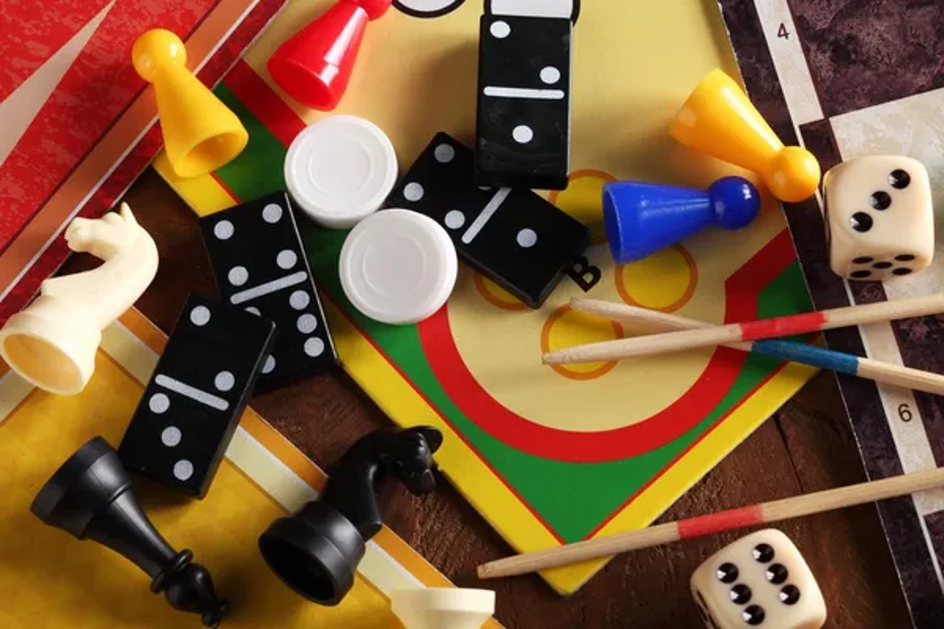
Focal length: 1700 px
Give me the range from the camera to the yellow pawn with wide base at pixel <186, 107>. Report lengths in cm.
Approximately 25.8cm

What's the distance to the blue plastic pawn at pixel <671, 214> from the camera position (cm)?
Approximately 25.7cm

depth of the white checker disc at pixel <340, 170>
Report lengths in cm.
Approximately 26.4cm

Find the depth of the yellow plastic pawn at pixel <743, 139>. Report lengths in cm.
Approximately 25.8cm

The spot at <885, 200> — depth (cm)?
Approximately 25.0cm

